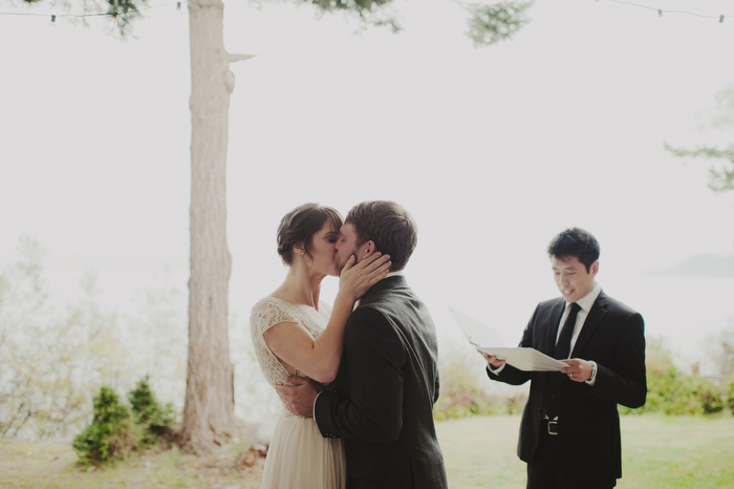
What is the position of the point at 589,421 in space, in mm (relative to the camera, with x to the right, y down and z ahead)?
(937, 743, 1967)

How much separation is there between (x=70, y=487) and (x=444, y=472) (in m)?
3.42

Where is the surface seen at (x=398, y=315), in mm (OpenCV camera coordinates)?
(98, 216, 1430)

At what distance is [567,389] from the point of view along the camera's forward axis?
2.01 meters

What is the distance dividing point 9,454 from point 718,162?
6.87m

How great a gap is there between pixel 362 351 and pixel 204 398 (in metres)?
3.30

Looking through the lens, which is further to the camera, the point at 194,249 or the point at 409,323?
the point at 194,249

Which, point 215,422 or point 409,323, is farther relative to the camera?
point 215,422

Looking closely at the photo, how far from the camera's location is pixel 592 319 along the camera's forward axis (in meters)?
2.01

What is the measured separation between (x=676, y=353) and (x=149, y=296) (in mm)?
5344

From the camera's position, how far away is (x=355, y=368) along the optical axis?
4.47 feet

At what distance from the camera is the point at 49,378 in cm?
415

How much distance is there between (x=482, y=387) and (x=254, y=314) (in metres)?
3.83

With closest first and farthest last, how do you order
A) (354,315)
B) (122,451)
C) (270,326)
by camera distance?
(354,315)
(270,326)
(122,451)

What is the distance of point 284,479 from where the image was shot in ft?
5.53

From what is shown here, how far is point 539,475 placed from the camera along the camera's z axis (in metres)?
2.04

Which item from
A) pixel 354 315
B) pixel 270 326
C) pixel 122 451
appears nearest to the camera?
pixel 354 315

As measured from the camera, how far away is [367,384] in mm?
1333

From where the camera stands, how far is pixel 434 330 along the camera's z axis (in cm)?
172

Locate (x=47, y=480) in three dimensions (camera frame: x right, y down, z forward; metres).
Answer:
(-2.51, 1.85, 3.67)

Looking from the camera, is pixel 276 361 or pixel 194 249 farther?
pixel 194 249

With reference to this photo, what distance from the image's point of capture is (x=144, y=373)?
176 inches

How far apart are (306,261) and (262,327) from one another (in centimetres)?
33
